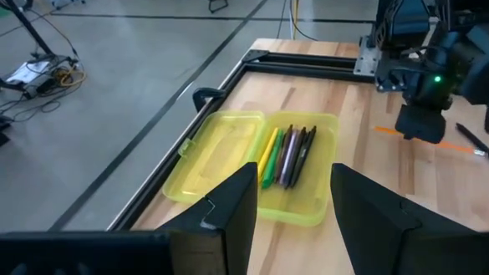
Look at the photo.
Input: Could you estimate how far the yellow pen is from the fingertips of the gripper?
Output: Approximately 386mm.
